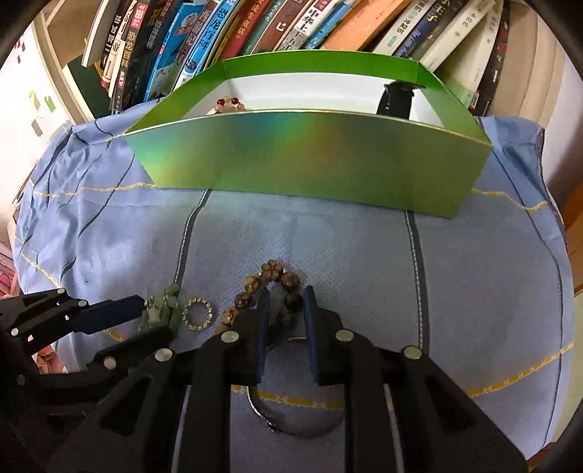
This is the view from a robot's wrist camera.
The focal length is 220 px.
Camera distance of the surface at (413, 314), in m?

0.115 m

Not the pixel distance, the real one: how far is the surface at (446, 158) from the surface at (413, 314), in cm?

9.6 cm

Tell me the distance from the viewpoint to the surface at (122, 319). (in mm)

117 mm

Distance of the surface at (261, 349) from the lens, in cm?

7.7 cm

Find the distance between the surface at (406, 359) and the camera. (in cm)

6.2 cm

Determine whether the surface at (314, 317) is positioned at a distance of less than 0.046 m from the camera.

No

